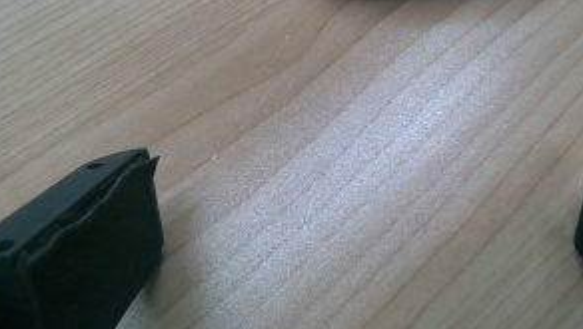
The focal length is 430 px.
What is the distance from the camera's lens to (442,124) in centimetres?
10.6

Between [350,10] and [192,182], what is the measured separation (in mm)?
65

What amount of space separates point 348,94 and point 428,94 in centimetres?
2.1

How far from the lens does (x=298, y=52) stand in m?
0.12

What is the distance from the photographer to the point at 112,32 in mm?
127

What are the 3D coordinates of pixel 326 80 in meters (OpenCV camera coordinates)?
(0.009, -0.022, 0.115)

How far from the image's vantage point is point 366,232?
0.320ft

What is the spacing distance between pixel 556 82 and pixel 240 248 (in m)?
0.09

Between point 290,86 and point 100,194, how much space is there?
57 millimetres

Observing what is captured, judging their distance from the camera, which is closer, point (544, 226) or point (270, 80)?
point (544, 226)

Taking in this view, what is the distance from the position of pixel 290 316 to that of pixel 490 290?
0.04 meters

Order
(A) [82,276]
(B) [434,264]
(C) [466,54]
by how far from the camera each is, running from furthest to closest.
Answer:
(C) [466,54] > (B) [434,264] > (A) [82,276]

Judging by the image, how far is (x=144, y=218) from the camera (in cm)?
8.3

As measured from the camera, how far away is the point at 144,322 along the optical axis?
0.312 feet

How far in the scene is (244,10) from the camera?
0.13 meters

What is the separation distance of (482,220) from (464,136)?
0.02 meters

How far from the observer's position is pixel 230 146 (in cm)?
11.0

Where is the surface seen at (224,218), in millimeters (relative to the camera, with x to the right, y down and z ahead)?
(-15, 13, 102)

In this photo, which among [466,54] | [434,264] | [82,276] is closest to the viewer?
[82,276]

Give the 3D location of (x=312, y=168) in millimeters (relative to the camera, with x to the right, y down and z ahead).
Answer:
(5, 1, 105)

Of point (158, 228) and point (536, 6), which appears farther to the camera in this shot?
point (536, 6)

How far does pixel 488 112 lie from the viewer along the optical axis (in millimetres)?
107

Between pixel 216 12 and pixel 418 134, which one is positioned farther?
pixel 216 12
